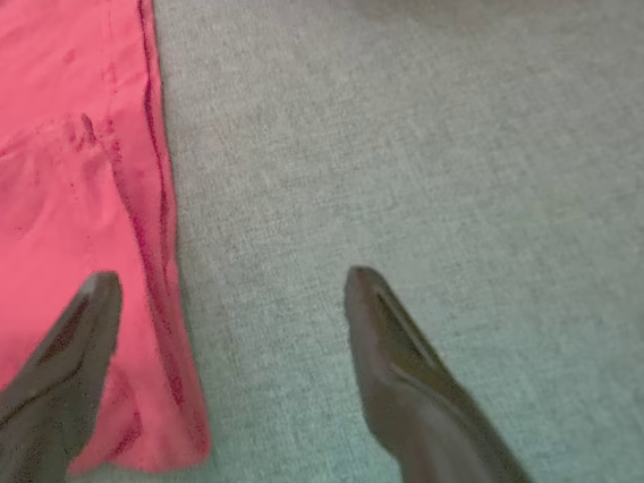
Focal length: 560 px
1. distance from camera to point (497,144)? Give it in cm.
The camera is separated from point (497,144) by 17 cm.
2. Tell me the distance between point (120,438) and point (242,398). Give it in cm.
As the crow flies, point (120,438) to point (242,398) is 3 cm.
3. From where this photo was taken, how far away is point (120,438)? Give it in cm.
The z-distance from the camera to point (120,438) is 13 cm.
4. Work out how far point (178,369) is from the camera's viewpoint. Give it in cm.
Seen from the camera, point (178,369) lies at a depth of 13 cm.
5. Need the camera-distance difference: point (252,112) minus point (526,414). Give it in cm.
Taking point (526,414) as the reference, point (252,112) is farther away by 4 cm.
6. What is the depth value of point (242,398)? Give it in cm.
The distance between the lens and point (242,398) is 14 cm.
7. Checking: how far is point (511,252) from my camera right now? Give it in cm.
The depth of point (511,252) is 16 cm.
